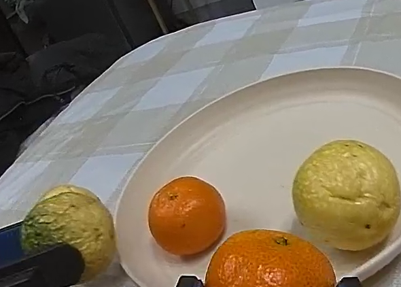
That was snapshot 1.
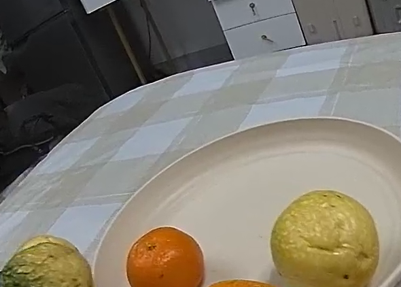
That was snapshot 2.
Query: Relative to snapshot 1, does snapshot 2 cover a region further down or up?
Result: up
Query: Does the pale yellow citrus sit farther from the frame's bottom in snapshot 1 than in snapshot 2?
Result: yes
